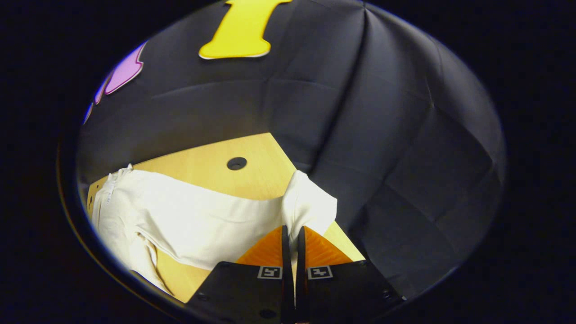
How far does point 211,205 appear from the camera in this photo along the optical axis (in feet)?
0.815

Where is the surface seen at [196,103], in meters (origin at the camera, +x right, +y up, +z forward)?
(-0.244, 0.186, 0.292)

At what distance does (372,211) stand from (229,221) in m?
0.571

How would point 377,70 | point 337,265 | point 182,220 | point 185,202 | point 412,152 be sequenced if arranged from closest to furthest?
point 337,265, point 182,220, point 185,202, point 377,70, point 412,152

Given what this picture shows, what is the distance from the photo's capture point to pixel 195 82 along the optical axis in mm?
239

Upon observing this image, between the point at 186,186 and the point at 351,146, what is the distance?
52.1 centimetres

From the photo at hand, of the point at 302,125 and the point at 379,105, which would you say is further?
the point at 302,125

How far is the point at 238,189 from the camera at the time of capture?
1.037 ft

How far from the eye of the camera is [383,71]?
0.278m

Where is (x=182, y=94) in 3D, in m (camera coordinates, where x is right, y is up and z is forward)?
(-0.266, 0.201, 0.243)

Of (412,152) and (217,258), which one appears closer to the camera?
(217,258)

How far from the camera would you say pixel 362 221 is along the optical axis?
567 millimetres

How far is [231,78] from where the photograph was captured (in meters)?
0.291

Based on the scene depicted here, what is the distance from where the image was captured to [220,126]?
407mm

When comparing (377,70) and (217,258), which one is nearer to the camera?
(217,258)

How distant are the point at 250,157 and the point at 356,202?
1.665 feet

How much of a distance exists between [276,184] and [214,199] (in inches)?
5.77

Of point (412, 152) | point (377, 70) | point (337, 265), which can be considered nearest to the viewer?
point (337, 265)

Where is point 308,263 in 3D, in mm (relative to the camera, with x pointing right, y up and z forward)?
(13, -75, 76)

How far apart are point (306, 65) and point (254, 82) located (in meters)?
0.169

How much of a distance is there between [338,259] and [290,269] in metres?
0.034

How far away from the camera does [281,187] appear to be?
0.326m

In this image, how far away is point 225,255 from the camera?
16.6 centimetres
